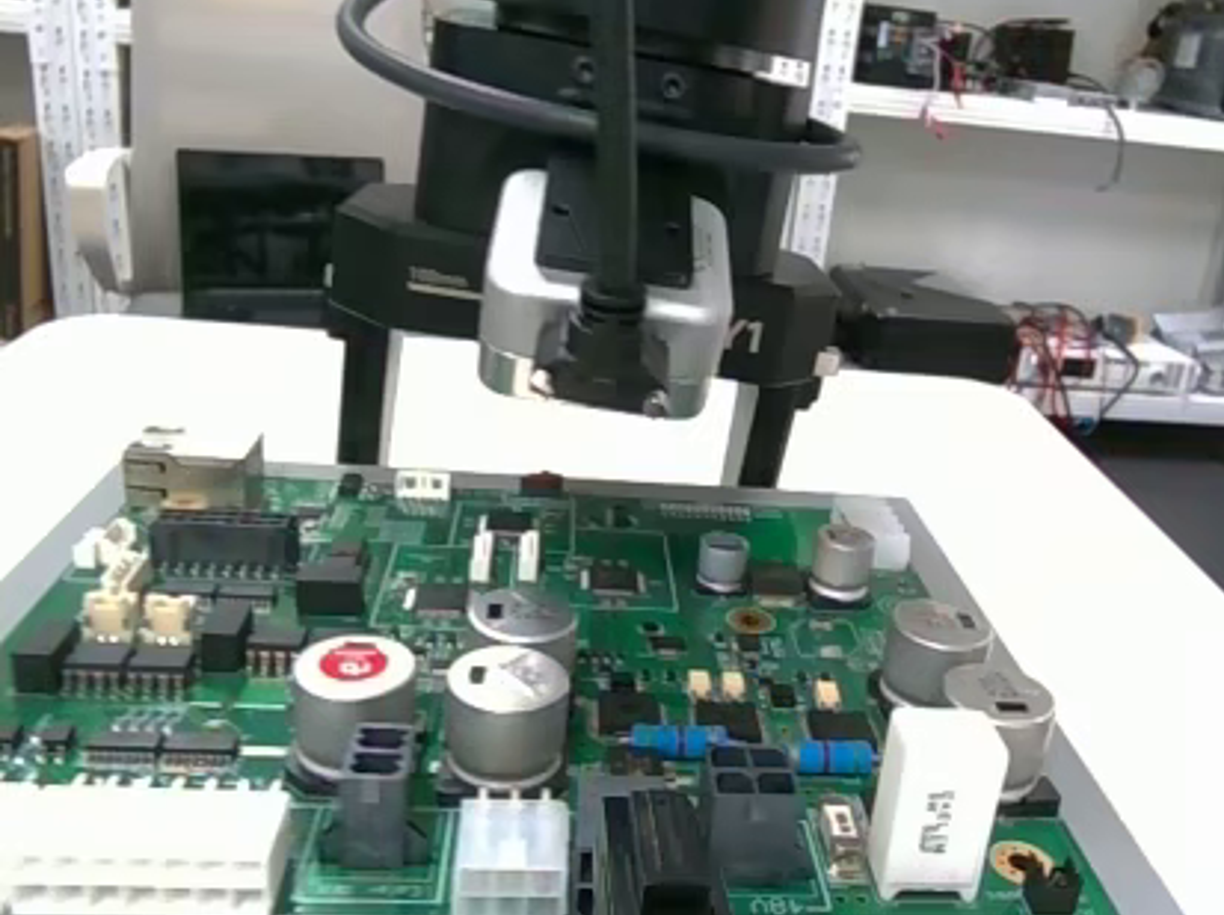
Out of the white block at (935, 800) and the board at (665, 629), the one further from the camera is the board.
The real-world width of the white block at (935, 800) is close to 0.015m.
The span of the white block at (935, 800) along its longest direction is 0.024m.
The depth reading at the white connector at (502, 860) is 0.140m.
